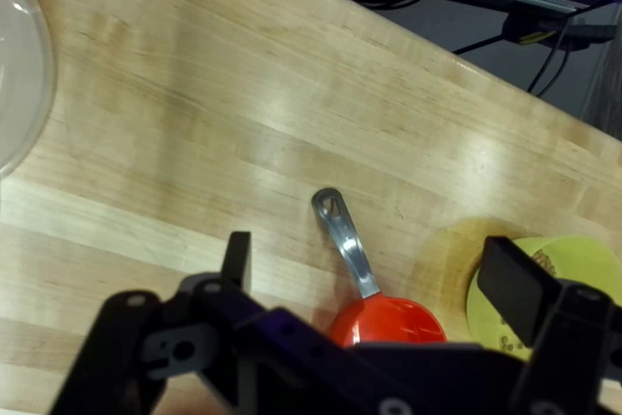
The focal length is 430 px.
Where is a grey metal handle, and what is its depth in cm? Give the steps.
Pixel: (327, 201)
Endpoints: (322, 190), (374, 294)
Size in pixels = sqrt((374 - 322)^2 + (294 - 190)^2) = 116 px
Actual size ≈ 7.6 cm
Depth = focal length * actual size / size in pixels = 430 * 7.6 / 116 = 28.2 cm
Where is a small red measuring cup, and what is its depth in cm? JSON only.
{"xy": [379, 319], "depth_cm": 28.4}
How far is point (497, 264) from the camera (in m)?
0.149
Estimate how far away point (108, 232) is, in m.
0.257
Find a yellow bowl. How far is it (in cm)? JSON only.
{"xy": [584, 261], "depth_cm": 32.7}
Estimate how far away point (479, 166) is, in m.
0.327
